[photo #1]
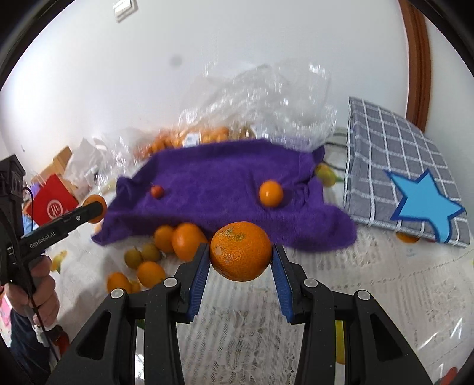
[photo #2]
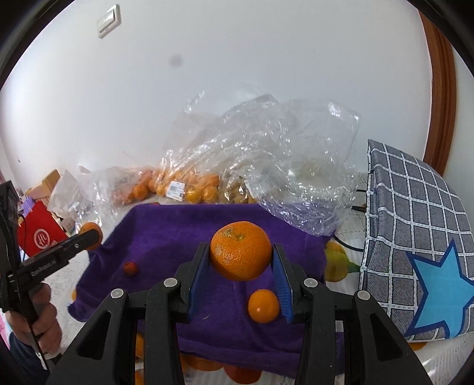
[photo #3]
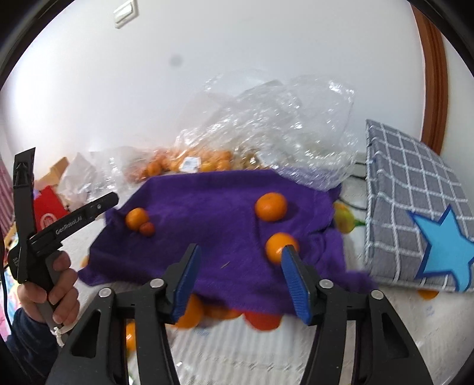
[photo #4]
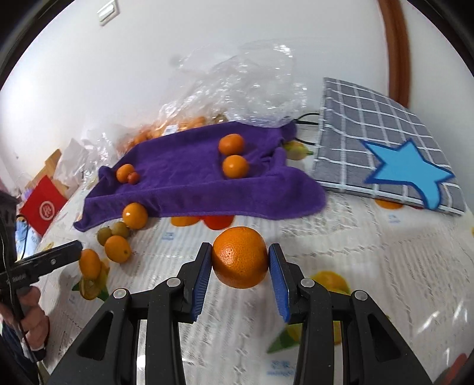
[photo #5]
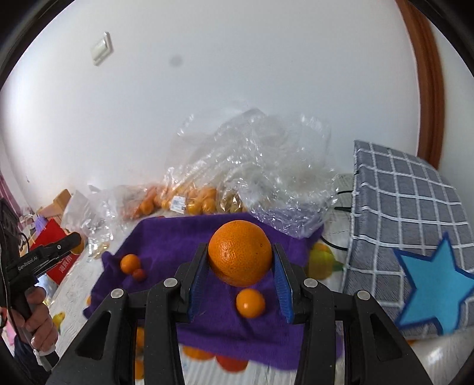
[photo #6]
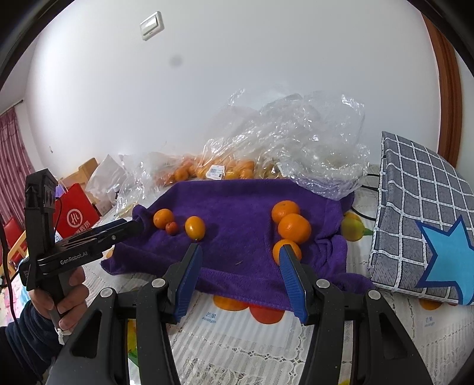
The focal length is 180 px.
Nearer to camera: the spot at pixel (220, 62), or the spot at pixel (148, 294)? The spot at pixel (148, 294) is nearer.
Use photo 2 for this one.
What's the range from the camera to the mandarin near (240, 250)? About 10 cm.
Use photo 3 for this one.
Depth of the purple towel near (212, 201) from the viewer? That's 30 cm.
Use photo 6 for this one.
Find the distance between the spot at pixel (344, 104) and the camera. 21 cm or so.
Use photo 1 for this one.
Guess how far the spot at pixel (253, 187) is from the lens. It's 27 cm away.
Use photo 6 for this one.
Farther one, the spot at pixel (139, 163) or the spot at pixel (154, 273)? The spot at pixel (139, 163) is further.
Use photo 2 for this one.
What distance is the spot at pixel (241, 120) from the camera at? Maybe 34 cm.
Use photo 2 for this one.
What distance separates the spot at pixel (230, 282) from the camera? Maybe 21 cm.
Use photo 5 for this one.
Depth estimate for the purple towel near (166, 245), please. 33 cm from the camera.
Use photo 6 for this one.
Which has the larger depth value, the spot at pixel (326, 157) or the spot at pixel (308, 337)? The more distant is the spot at pixel (326, 157).
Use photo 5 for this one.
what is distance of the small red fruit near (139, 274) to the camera Looks like 26 cm.
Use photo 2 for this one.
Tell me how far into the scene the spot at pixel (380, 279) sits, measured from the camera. Estimated at 15 cm.
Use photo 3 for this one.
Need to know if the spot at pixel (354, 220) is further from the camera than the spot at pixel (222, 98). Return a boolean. False
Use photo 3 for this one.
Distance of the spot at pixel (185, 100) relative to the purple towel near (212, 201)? Estimated: 30 cm.
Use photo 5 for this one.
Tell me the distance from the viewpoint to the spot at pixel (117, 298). I'd say 6 cm.
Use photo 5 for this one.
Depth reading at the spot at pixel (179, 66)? Around 32 cm.
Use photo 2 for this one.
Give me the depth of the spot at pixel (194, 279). Approximately 8 cm.
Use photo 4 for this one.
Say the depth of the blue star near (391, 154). The depth is 19 cm.
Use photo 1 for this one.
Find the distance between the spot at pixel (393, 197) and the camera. Close to 19 cm.
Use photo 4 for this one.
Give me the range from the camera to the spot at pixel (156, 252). 18 cm or so.
